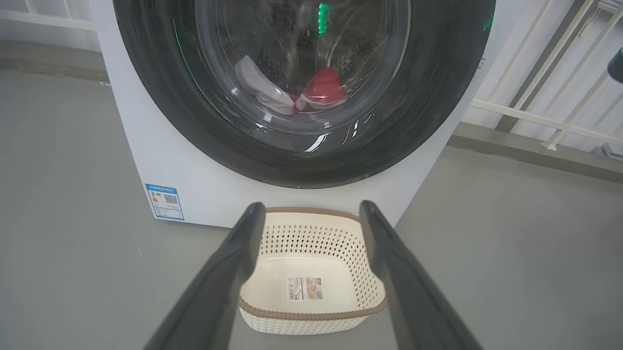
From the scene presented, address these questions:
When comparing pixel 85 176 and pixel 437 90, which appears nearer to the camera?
pixel 437 90

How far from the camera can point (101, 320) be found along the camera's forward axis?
38.3cm

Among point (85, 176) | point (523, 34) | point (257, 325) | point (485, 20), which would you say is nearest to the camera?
point (485, 20)

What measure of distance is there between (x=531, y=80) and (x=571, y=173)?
25.74 inches

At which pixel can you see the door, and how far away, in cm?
(418, 131), 37.8 cm

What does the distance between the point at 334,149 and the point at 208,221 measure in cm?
35.0

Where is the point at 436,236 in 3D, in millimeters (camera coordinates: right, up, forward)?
(381, -153, 726)

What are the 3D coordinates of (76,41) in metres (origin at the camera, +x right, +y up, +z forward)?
(-1.061, 0.655, 0.990)

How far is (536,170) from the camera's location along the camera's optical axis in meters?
1.258

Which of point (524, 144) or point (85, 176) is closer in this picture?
point (85, 176)

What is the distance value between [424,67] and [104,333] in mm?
656

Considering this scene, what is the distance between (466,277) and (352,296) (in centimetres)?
35.1

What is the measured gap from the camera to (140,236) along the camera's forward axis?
509 mm

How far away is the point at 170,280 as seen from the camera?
17.98 inches

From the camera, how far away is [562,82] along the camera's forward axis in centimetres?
112.9

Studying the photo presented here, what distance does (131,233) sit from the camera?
50.9cm

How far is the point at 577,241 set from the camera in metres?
0.867

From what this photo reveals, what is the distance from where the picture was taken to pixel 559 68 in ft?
3.598
